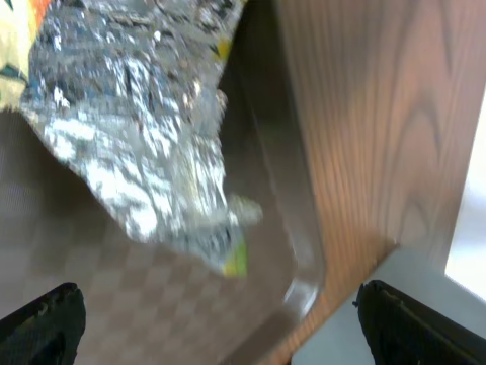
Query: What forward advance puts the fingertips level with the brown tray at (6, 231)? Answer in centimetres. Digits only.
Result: 2.1
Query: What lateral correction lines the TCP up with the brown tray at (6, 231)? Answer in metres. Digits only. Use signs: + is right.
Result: -0.071
